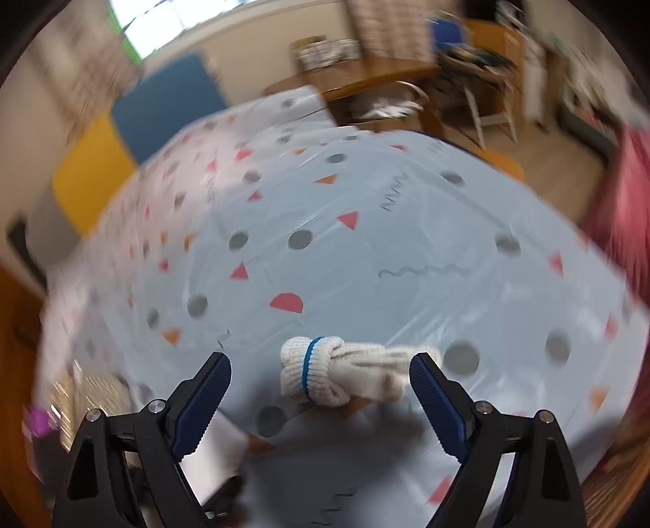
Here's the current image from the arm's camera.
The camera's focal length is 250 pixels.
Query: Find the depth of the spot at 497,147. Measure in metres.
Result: 0.983 metres
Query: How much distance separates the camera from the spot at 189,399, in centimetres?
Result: 7.3 centimetres
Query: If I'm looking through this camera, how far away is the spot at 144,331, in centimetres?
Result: 29.7 centimetres
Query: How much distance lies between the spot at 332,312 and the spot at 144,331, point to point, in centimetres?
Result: 28.0 centimetres
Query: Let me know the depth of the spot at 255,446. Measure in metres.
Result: 0.182 metres
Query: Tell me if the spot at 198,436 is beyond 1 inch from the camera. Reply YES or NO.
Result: YES
